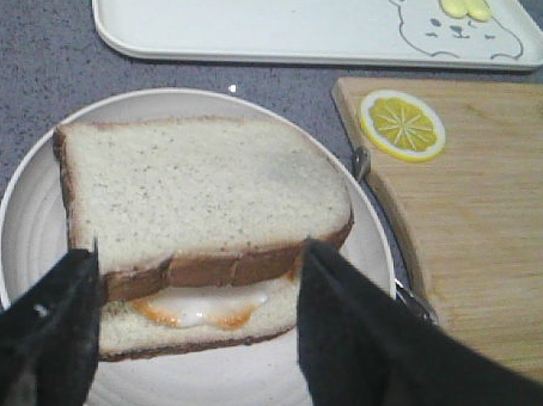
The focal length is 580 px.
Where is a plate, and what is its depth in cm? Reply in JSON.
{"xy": [237, 400], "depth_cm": 26.6}
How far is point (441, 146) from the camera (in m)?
0.379
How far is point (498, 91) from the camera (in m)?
0.431
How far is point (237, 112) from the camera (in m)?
0.355
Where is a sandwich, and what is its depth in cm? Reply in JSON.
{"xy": [200, 209], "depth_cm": 27.0}
